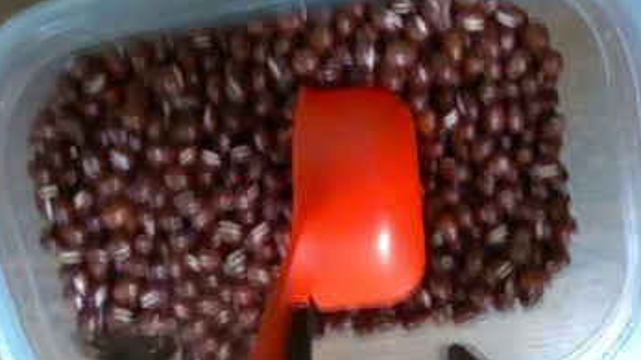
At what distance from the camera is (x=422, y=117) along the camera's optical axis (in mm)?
151

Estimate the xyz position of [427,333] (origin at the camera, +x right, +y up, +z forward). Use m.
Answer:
(0.037, -0.053, 0.214)

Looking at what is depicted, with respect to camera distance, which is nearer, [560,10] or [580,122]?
[560,10]

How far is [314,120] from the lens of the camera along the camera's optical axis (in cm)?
13.8

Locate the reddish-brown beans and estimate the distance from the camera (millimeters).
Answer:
(159,191), 148 millimeters

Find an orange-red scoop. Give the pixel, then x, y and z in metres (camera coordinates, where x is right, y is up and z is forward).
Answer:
[359,191], at (0.008, -0.002, 0.133)

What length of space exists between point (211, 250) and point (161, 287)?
0.02 metres

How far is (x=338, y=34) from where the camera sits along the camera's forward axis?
0.476 ft

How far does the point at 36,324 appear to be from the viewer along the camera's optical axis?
14.8 cm

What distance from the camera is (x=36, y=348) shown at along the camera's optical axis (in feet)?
0.48

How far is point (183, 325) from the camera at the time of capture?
0.16m

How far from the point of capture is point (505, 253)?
159 mm

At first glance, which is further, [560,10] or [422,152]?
[422,152]

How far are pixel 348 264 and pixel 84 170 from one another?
70 millimetres

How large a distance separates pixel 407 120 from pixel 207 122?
49 mm

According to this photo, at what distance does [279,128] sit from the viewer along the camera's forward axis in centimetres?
14.9

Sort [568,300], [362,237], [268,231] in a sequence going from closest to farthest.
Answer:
[362,237] < [268,231] < [568,300]

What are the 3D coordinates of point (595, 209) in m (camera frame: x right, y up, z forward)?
(0.078, -0.008, 0.174)

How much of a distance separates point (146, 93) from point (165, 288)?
50mm
